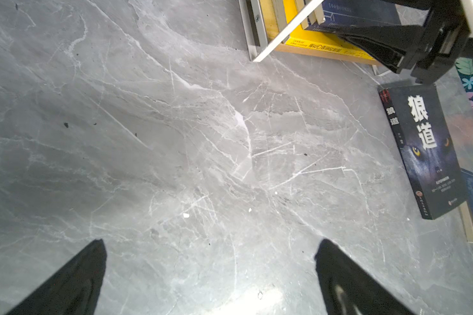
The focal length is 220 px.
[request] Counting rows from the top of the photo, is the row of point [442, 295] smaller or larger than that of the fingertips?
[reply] Larger
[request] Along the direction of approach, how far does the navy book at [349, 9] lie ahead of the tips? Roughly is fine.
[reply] 9 inches
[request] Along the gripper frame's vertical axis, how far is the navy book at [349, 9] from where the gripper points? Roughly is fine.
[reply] Up by 4 inches
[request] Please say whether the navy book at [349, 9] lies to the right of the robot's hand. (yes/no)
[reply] Yes
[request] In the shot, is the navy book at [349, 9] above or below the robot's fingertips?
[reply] Above
